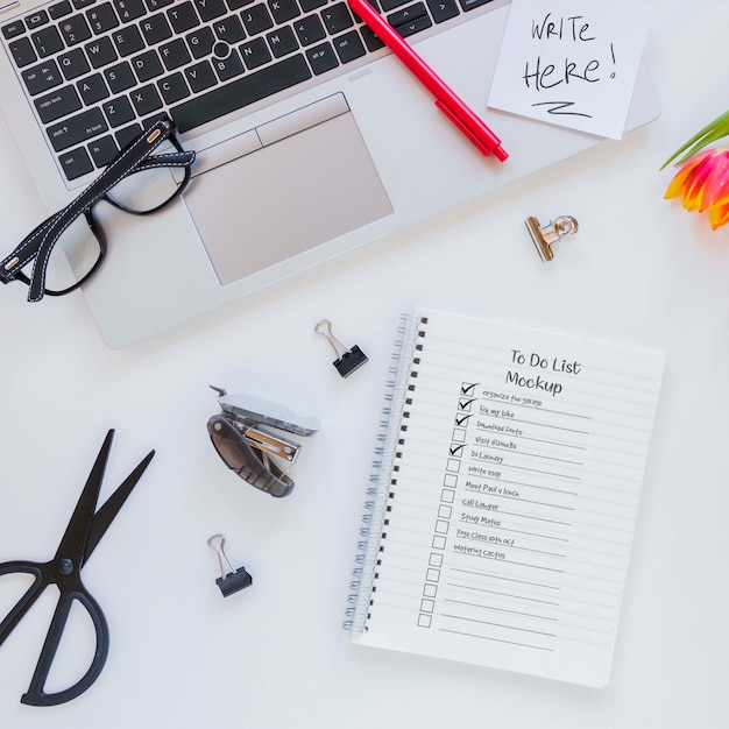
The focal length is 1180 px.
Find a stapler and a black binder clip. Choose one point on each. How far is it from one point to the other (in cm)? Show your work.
Stapler: pixel (259, 440), depth ~ 72.1 cm
Black binder clip: pixel (227, 570), depth ~ 74.5 cm
Difference across the image ~ 8.6 cm
Depth difference = 74.5 - 72.1 = 2.4 cm
Total distance = sqrt(difference across the image**2 + depth difference**2) = sqrt(8.6**2 + 2.4**2) = 8.9 cm
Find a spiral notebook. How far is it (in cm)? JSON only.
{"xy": [507, 497], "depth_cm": 73.3}
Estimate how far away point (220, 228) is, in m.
0.705
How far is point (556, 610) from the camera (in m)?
0.732
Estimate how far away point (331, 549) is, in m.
0.745
